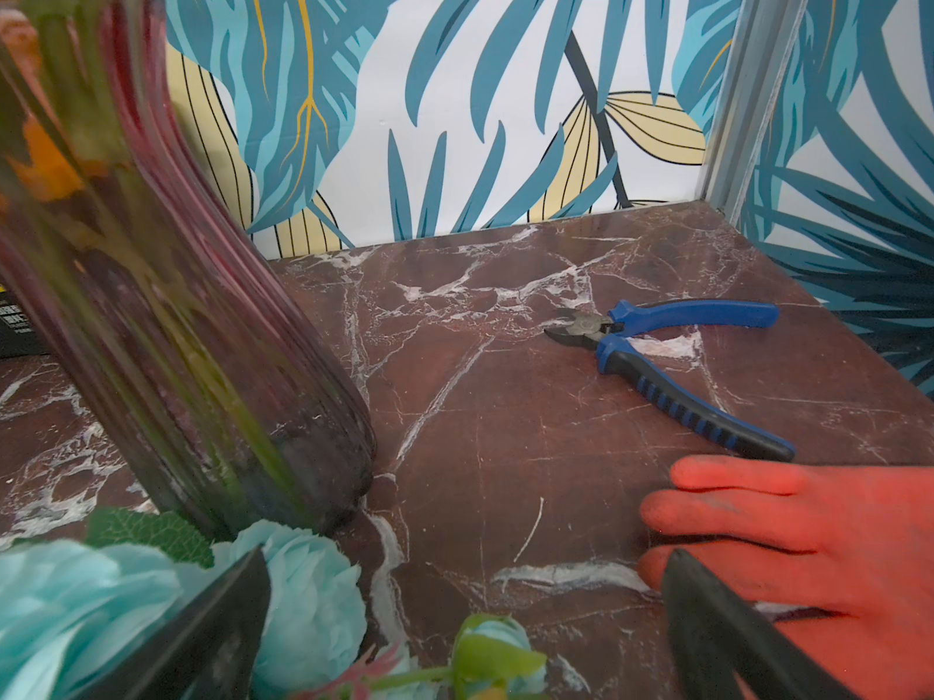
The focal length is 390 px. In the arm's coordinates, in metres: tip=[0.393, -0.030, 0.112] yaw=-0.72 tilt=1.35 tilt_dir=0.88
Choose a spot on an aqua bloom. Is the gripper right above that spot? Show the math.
Aqua bloom: at (314, 630)
Where the gripper would land: (492, 685)
Error right in the picture ≈ -0.059 m
Error up in the picture ≈ 0.005 m
Picture right, in the arm's axes = (cos(yaw), sin(yaw)) = (cos(-0.72), sin(-0.72)) = (0.752, -0.659)
Picture up, in the arm's axes = (-sin(yaw), cos(yaw)) = (0.659, 0.752)
Move = error right × picture right + error up × picture up = -0.059 × (0.752, -0.659) + 0.005 × (0.659, 0.752) = (-0.041, 0.043) m
Goal = tip + move = (0.393, -0.030) + (-0.041, 0.043) = (0.352, 0.013) m
Distance to move = √((-0.041)² + 0.043²) = 0.059 m
Lined up (within 0.02 m)? 0.059 ≥ 0.02, so no
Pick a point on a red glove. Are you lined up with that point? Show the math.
Red glove: at (902, 550)
Where the gripper would land: (492, 685)
Error right in the picture ≈ 0.171 m
Error up in the picture ≈ 0.036 m
Picture right, in the arm's axes = (cos(yaw), sin(yaw)) = (cos(-0.72), sin(-0.72)) = (0.752, -0.659)
Picture up, in the arm's axes = (-sin(yaw), cos(yaw)) = (0.659, 0.752)
Move = error right × picture right + error up × picture up = 0.171 × (0.752, -0.659) + 0.036 × (0.659, 0.752) = (0.152, -0.086) m
Goal = tip + move = (0.393, -0.030) + (0.152, -0.086) = (0.545, -0.116) m
Distance to move = √(0.152² + (-0.086)²) = 0.175 m
Lined up (within 0.02 m)? 0.175 ≥ 0.02, so no
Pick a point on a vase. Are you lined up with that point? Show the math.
Vase: at (53, 164)
Where the gripper would land: (492, 685)
Error right in the picture ≈ -0.096 m
Error up in the picture ≈ 0.061 m
Picture right, in the arm's axes = (cos(yaw), sin(yaw)) = (cos(-0.72), sin(-0.72)) = (0.752, -0.659)
Picture up, in the arm's axes = (-sin(yaw), cos(yaw)) = (0.659, 0.752)
Move = error right × picture right + error up × picture up = -0.096 × (0.752, -0.659) + 0.061 × (0.659, 0.752) = (-0.032, 0.109) m
Goal = tip + move = (0.393, -0.030) + (-0.032, 0.109) = (0.361, 0.079) m
Distance to move = √((-0.032)² + 0.109²) = 0.114 m
Lined up (within 0.02 m)? 0.114 ≥ 0.02, so no
